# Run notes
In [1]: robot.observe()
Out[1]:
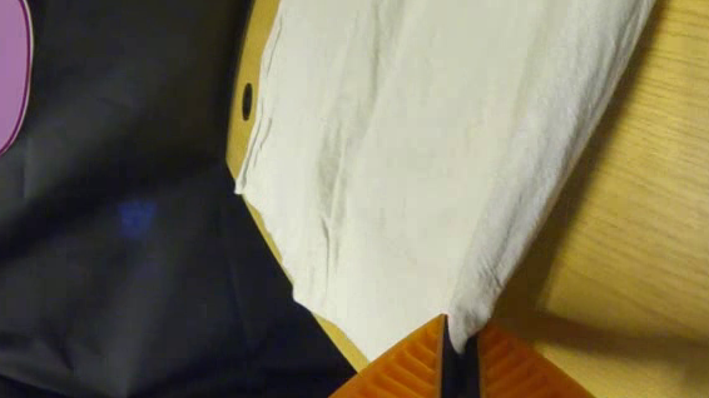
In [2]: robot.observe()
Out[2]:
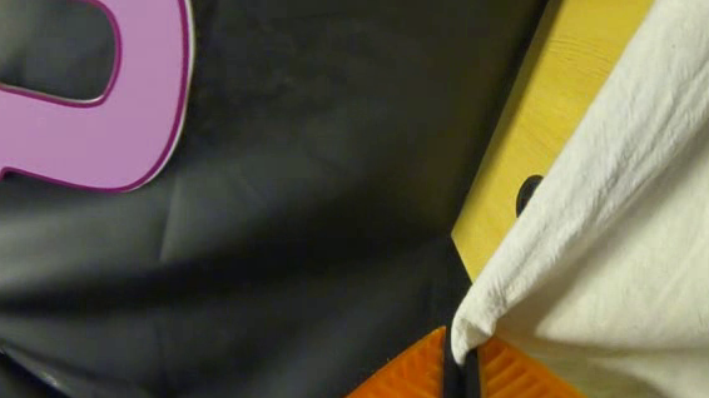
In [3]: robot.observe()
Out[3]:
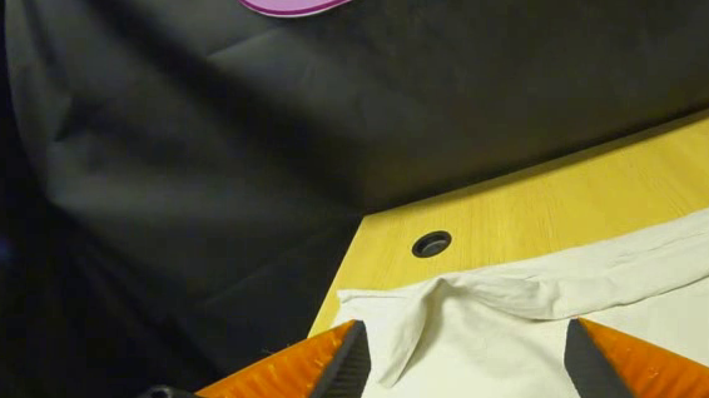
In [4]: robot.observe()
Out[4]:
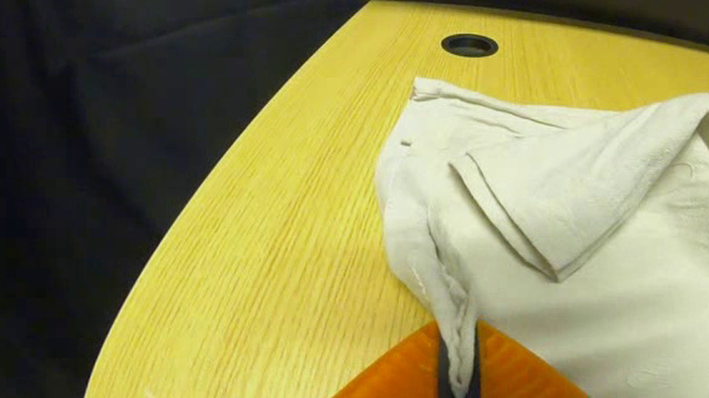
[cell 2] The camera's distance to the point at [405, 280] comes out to 465 millimetres.
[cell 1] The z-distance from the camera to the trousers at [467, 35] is 153 millimetres.
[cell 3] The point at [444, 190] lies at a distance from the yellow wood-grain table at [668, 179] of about 299 millimetres.
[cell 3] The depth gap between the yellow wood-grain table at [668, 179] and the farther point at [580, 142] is 117 millimetres.
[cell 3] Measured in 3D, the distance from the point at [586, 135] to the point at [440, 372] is 390 millimetres.
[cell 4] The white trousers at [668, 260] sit 137 millimetres from the camera.
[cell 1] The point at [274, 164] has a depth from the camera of 392 millimetres.
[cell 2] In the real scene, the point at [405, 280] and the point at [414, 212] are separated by 99 millimetres, point to point.
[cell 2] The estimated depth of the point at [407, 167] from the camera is 403 millimetres.
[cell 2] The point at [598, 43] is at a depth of 274 millimetres.
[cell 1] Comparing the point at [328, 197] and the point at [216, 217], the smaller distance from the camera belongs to the point at [328, 197].
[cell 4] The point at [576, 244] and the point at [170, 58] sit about 448 millimetres from each other.
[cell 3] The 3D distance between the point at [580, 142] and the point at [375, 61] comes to 294 millimetres.
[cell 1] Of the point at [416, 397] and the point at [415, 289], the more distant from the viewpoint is the point at [415, 289].
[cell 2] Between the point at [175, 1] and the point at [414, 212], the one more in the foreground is the point at [175, 1].
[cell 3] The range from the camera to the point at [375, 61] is 439 millimetres.
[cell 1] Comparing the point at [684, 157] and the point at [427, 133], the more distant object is the point at [427, 133].
